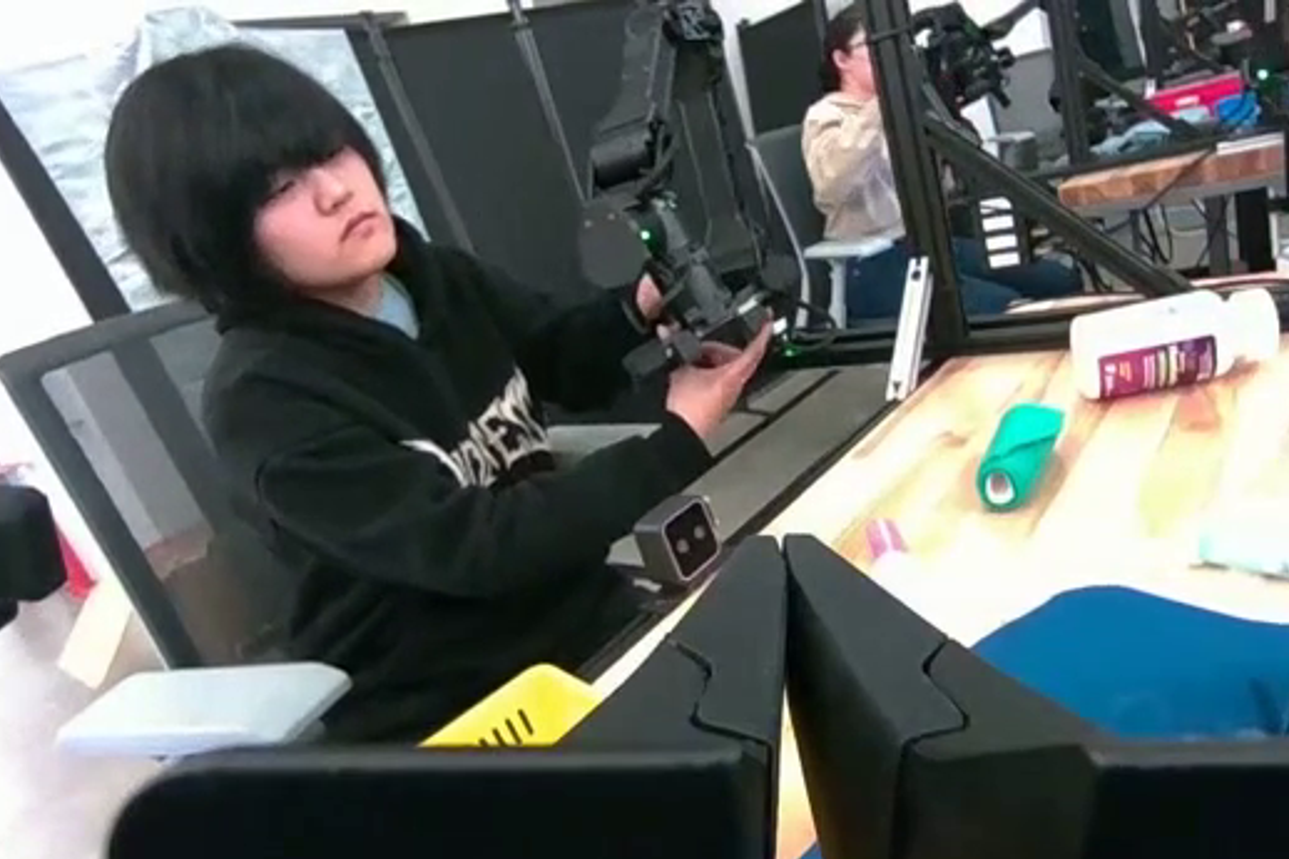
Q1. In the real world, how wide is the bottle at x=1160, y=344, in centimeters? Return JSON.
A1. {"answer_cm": 6.5}

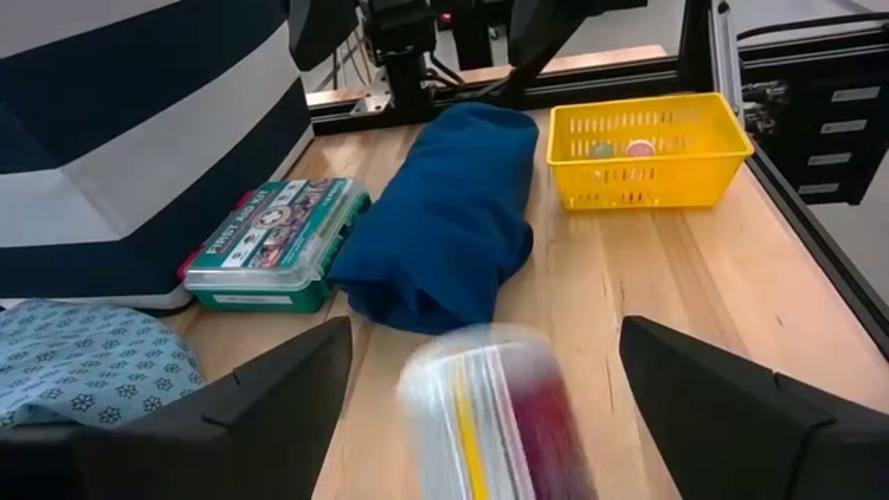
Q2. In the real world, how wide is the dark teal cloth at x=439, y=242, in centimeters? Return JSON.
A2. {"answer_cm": 12.2}

